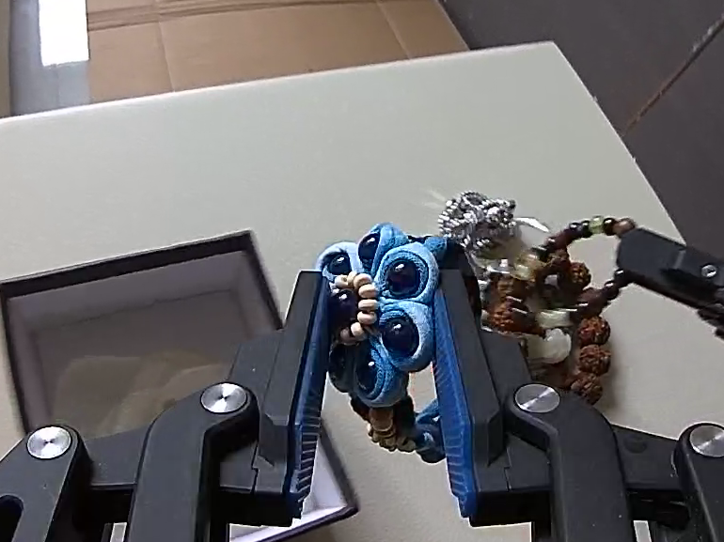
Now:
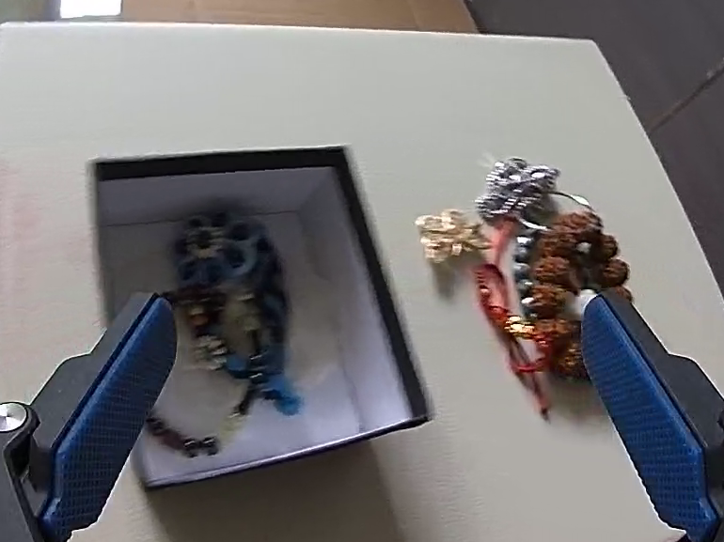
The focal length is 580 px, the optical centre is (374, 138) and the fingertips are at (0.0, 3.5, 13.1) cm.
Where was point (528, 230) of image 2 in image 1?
[485, 272]
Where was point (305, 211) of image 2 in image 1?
[236, 289]
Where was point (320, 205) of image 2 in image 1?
[244, 284]
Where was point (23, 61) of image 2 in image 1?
out of view
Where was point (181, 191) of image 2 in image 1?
[95, 295]
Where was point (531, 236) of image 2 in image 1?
[489, 278]
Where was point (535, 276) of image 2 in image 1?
[494, 324]
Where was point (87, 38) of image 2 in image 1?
[9, 138]
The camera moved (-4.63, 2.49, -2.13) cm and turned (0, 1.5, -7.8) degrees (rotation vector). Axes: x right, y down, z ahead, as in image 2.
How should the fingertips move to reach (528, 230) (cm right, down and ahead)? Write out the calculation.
Match in image 1: (485, 272)
Lens distortion: small
With the camera's turn undone = (485, 272) rotated by (0, -1.5, 7.8) degrees = (450, 284)
Shift in x = 450 − 528 = -78 px
Pixels from centre = 450 − 374 = 76 px
Depth = (focal length × move right − pixels from centre × move ahead) / shift = (580 × (-4.63) − 76 × (-2.13)) / (-78) = (-2685.4 − (-161.88)) / (-78) = -2523.52 / (-78) = 32.4 cm
Right of the camera ≈ 8.9 cm
Down from the camera ≈ 5.3 cm
Offset = (right, down, depth) − fingertips = (8.9, 5.3, 32.4) − (0.0, 3.5, 13.1) = (8.9, 1.8, 19.3) cm
Between the fingers? no
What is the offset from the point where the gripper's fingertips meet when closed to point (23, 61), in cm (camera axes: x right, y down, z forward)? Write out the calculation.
Match in image 1: out of view, so can't triangulate
Depth by eye ≈ 25.9 cm
Right of the camera ≈ -18.2 cm
Down from the camera ≈ -4.0 cm
Offset = (right, down, depth) − fingertips = (-18.2, -4.0, 25.9) − (0.0, 3.5, 13.1) = (-18.2, -7.5, 12.8) cm
Between the fingers? no
